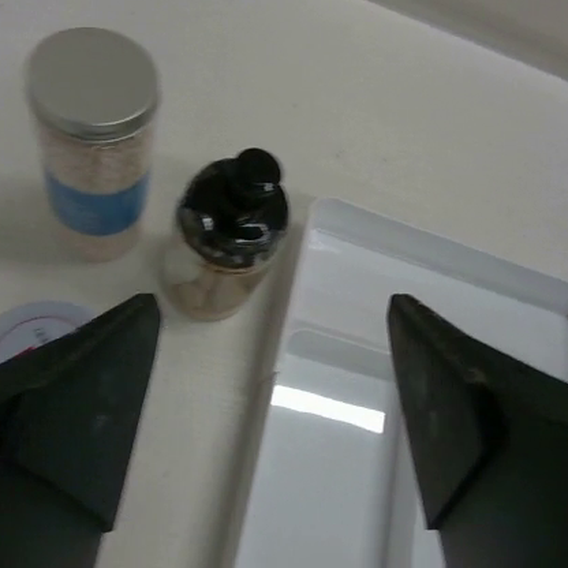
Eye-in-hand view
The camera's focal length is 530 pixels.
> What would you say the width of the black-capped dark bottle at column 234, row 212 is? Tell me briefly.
5.8 cm wide.
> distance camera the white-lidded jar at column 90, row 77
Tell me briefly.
About 24.1 cm.
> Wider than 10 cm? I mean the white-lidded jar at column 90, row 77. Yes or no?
No.
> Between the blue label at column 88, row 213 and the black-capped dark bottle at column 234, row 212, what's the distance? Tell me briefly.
8.8 cm
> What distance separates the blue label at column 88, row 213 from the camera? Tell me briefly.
Looks like 29.6 cm.
